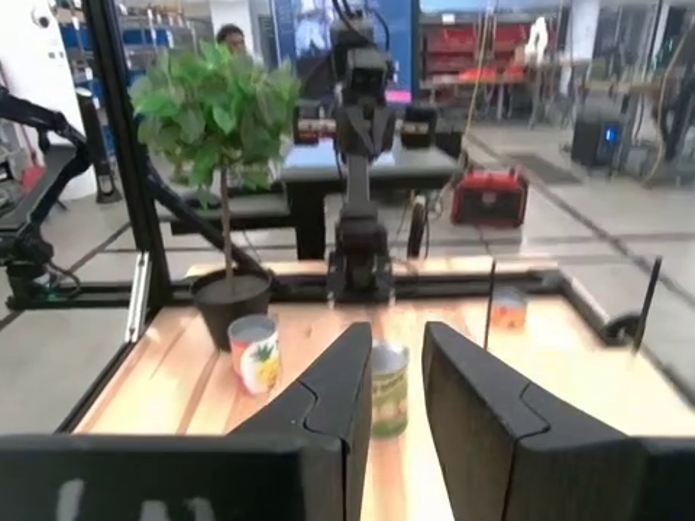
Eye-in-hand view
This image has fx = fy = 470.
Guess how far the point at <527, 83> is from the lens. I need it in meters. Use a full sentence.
The range from the camera to the point at <527, 83> is 4.731 meters.
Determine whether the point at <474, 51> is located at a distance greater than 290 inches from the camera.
nope
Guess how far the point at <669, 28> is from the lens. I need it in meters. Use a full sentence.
The point at <669, 28> appears at a camera distance of 4.314 meters.
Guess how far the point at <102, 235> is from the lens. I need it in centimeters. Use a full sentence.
The point at <102, 235> is at a depth of 362.8 centimeters.
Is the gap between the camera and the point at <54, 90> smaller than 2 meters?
nope
